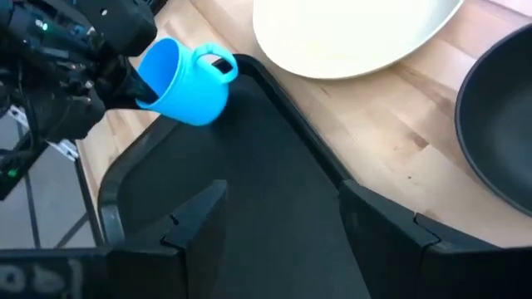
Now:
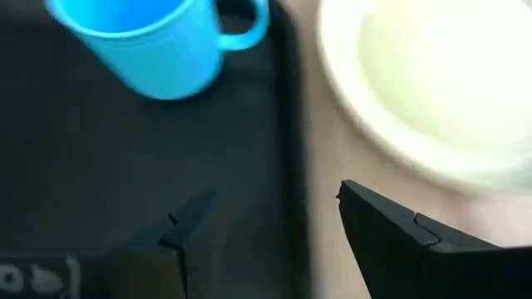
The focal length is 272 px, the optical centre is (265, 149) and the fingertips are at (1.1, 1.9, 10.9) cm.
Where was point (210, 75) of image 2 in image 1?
[224, 100]
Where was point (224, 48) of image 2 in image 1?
[224, 82]
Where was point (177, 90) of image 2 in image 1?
[212, 116]
